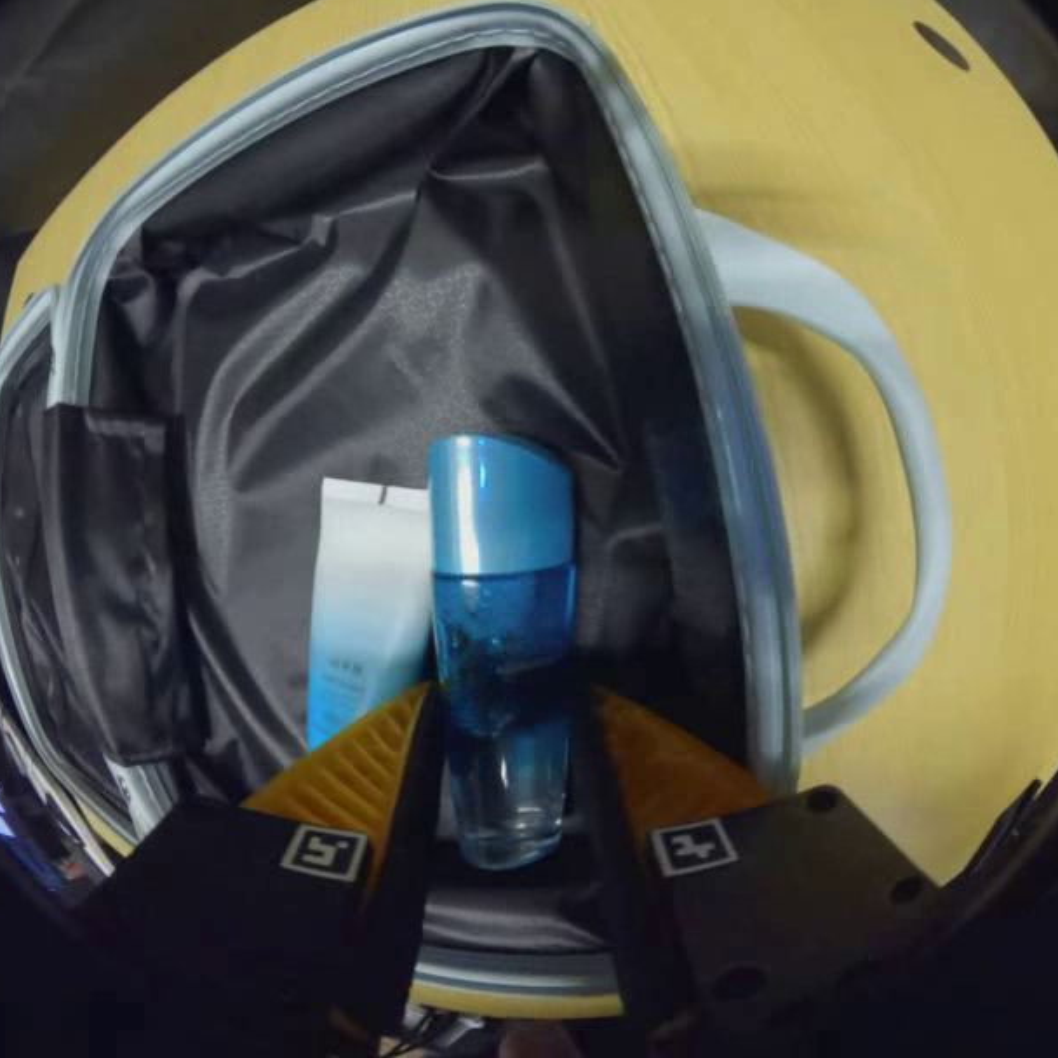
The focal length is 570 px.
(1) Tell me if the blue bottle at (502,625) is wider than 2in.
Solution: nope
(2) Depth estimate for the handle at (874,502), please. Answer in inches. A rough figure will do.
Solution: 8in
